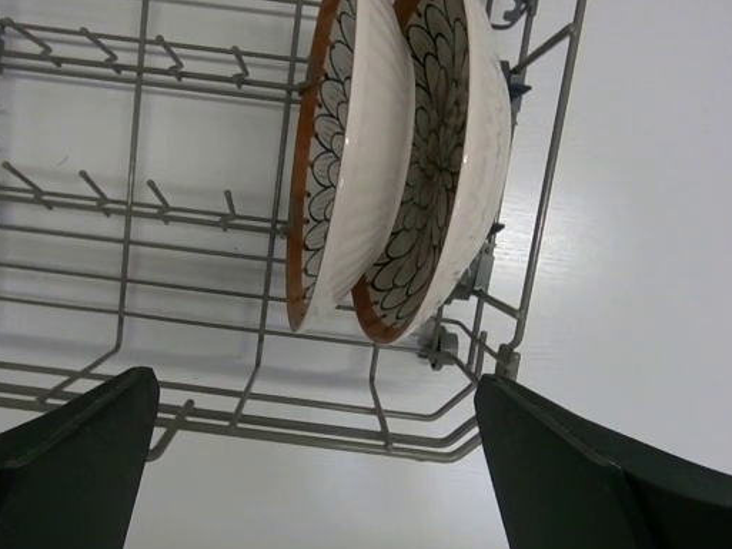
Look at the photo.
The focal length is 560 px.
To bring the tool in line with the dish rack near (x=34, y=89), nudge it left.
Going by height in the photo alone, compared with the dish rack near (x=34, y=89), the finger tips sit lower.
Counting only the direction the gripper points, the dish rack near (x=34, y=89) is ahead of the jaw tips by 32.4 centimetres.
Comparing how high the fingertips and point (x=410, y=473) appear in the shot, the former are higher.
